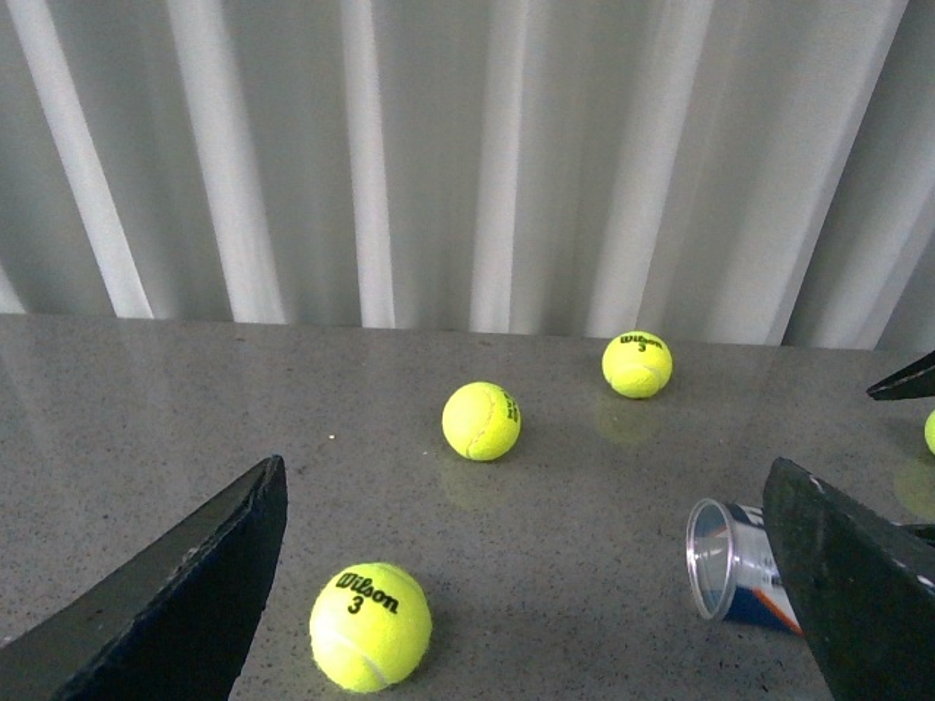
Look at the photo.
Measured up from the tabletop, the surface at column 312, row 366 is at 0.000 m.
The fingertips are 0.267 m off the tabletop.
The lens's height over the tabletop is 0.337 m.
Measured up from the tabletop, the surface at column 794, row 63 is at 0.314 m.
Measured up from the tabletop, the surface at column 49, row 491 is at 0.000 m.
